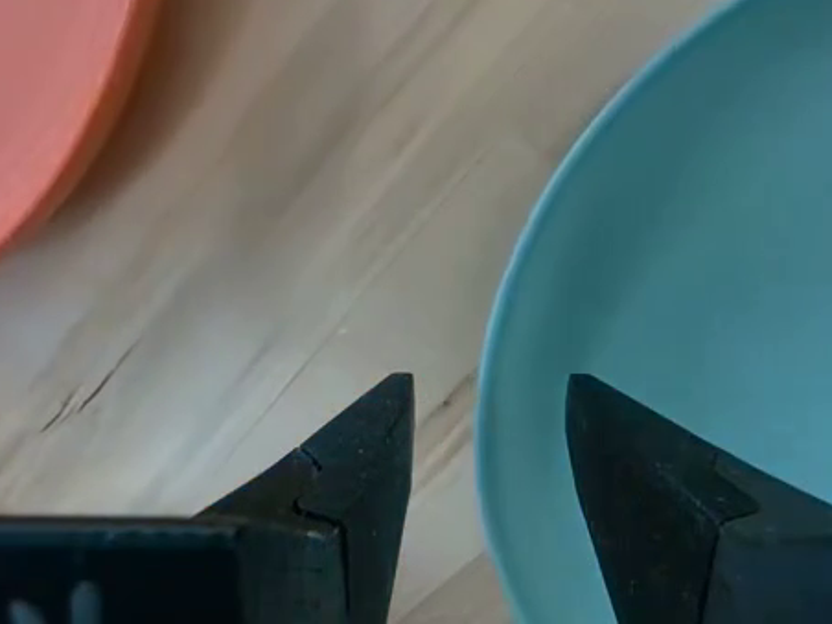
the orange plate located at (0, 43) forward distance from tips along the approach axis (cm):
4.7
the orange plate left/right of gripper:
left
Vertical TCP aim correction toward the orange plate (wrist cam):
up
